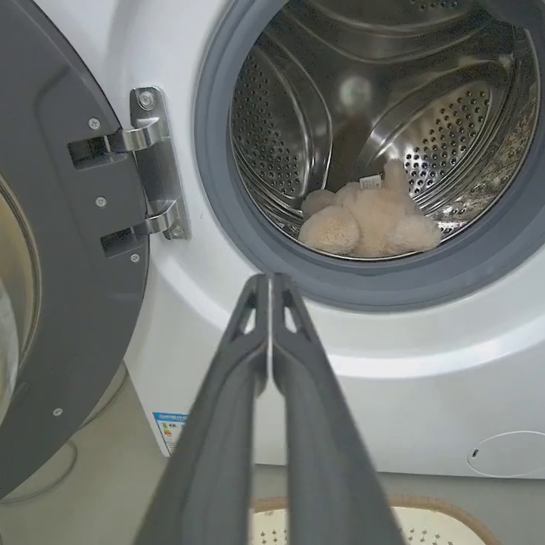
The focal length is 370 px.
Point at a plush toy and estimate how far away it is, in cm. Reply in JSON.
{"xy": [366, 222], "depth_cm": 49.7}
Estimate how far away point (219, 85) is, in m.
0.30
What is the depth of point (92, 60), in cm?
28.5
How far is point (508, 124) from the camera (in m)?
0.61
